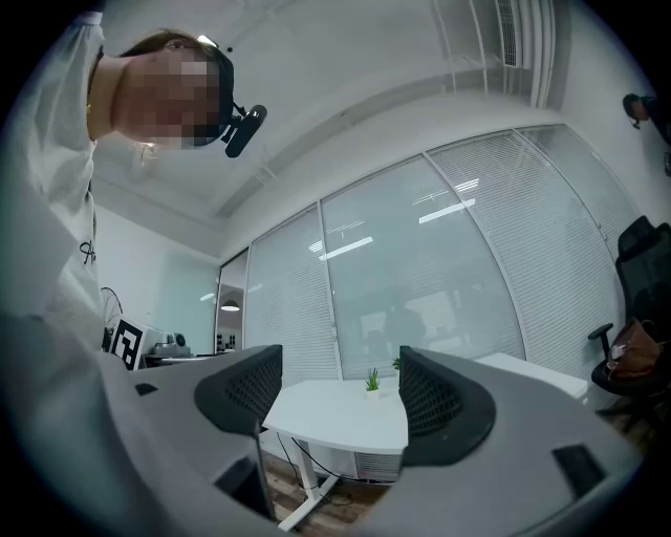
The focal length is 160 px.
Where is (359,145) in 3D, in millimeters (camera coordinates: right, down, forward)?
(236, -1403, 1488)

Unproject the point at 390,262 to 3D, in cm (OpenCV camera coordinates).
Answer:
(33.5, -5.4, 98.1)

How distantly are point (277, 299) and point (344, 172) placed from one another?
1384 mm

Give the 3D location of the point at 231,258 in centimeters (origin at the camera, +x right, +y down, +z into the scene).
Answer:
(-157.9, -18.9, 209.2)

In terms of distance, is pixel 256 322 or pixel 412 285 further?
pixel 256 322

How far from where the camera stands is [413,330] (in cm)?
80.3

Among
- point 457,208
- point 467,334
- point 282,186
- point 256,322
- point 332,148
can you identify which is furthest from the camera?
point 282,186

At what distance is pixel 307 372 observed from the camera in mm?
1002

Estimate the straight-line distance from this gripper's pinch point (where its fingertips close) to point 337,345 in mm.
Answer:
958

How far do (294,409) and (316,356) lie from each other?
521mm

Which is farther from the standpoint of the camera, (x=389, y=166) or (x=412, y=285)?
(x=389, y=166)

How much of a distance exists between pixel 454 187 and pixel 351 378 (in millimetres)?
1438

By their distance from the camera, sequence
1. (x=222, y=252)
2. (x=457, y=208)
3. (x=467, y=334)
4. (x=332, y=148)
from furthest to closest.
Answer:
(x=222, y=252) → (x=332, y=148) → (x=457, y=208) → (x=467, y=334)

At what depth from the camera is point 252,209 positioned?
218.4cm

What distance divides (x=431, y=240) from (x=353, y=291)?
1.937 feet

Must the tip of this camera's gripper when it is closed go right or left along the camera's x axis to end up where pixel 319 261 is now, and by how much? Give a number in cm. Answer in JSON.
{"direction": "left", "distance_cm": 14.1}

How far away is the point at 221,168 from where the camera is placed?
5.833 ft

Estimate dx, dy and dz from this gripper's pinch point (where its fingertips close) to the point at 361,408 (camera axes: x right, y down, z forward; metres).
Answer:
(0.090, 0.433, 0.350)

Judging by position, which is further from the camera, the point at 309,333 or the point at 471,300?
the point at 309,333

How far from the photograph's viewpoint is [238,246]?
201.8 centimetres

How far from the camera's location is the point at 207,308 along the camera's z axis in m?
1.867

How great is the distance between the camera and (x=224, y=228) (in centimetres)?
256.3

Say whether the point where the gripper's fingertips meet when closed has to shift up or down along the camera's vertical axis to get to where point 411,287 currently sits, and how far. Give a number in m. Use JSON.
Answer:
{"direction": "down", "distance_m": 0.044}

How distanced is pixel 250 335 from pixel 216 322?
3.278ft

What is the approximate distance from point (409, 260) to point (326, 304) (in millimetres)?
625

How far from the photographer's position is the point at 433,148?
103.7cm

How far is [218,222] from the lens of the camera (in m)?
2.489
